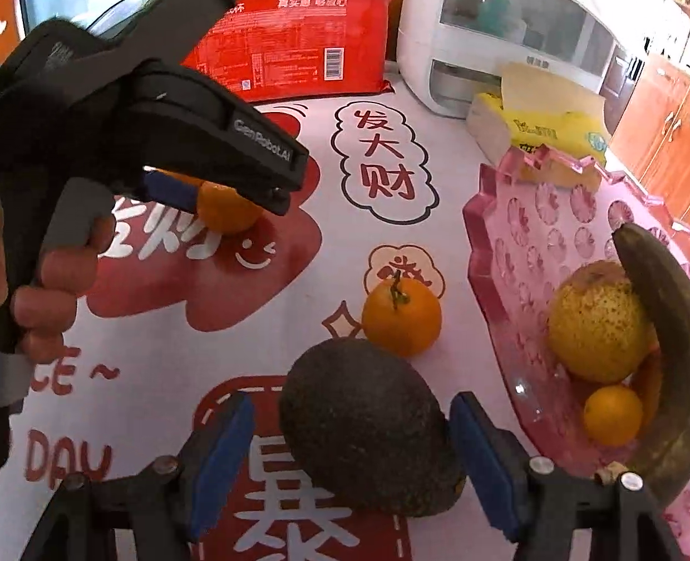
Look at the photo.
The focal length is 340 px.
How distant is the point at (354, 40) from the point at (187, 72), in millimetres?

Straight line: 328 mm.

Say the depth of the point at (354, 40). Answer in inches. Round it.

I'd estimate 13 in.

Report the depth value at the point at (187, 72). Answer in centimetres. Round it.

That's 8 cm.

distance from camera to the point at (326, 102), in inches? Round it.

I'd estimate 14 in.

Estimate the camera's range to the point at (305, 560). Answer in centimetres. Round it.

About 11 cm.

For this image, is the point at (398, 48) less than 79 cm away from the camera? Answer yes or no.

yes

